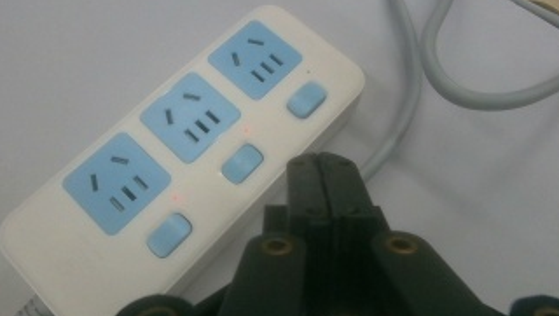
Question: Any power strip in view?
Answer: yes

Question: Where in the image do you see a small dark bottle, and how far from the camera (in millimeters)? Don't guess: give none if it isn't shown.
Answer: none

Question: How far off is the spot at (170,187) from whoever took this picture? Use a full sentence.
Answer: The spot at (170,187) appears at a camera distance of 161 mm.

